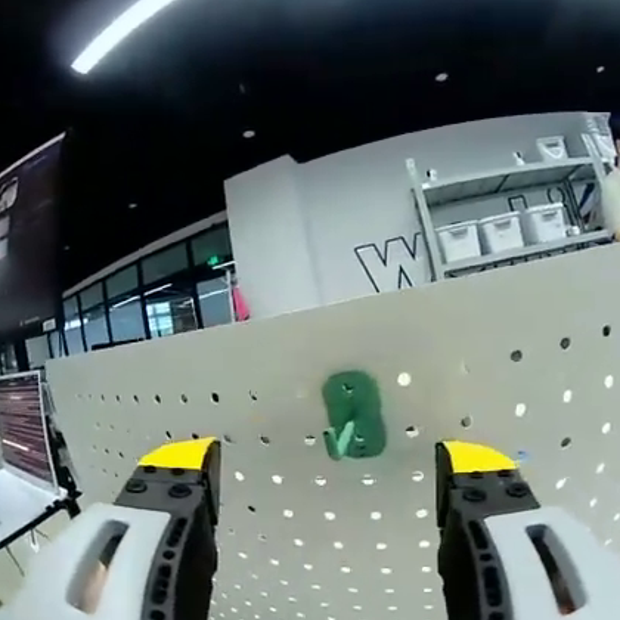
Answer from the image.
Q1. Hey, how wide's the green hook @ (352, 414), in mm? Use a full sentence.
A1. The width across the green hook @ (352, 414) works out to 26 millimeters.

